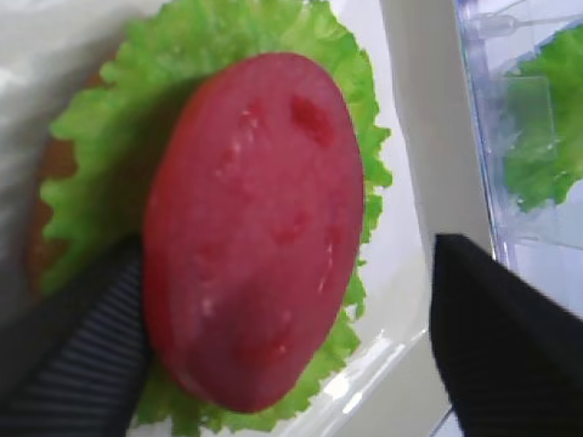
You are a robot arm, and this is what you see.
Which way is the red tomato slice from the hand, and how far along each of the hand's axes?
left: 0.010 metres; up: 0.007 metres; forward: 0.013 metres
